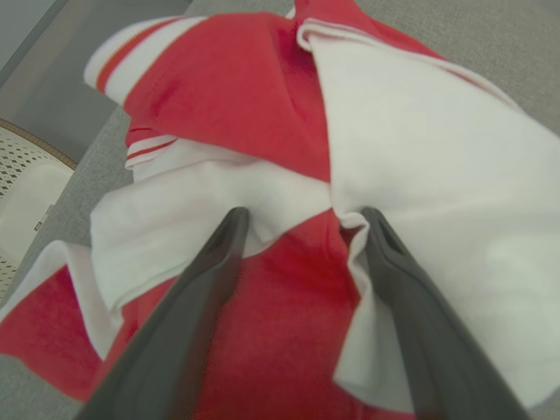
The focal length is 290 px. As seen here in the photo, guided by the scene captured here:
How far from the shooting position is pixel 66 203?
0.152 m

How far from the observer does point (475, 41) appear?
178 millimetres

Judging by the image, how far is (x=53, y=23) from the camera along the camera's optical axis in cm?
54.2

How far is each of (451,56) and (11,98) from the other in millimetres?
712

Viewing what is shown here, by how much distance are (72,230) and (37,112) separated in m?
0.547

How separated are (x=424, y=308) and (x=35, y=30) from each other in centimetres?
74.5

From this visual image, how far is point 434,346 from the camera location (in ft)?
0.197

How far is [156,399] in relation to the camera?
5.6 centimetres

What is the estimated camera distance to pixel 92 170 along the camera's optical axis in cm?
15.7

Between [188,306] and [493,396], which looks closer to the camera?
[493,396]

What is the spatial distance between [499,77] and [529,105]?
2.6 centimetres

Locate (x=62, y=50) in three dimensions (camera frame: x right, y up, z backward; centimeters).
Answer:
(-42.0, 30.8, -54.4)

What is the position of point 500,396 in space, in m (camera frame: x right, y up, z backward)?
(0.040, -0.034, -0.049)

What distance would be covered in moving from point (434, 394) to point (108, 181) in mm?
166

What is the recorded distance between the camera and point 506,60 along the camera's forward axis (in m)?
0.175

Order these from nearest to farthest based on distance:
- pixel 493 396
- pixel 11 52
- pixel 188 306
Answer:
pixel 493 396
pixel 188 306
pixel 11 52

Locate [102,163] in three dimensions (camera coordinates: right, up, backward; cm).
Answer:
(-9.6, 2.6, -15.8)

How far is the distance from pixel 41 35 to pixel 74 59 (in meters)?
0.073

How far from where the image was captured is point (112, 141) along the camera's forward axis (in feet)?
0.523

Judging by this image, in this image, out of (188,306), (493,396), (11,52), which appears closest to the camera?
(493,396)

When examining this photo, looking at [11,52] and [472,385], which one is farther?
[11,52]

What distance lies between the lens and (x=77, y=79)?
537 mm
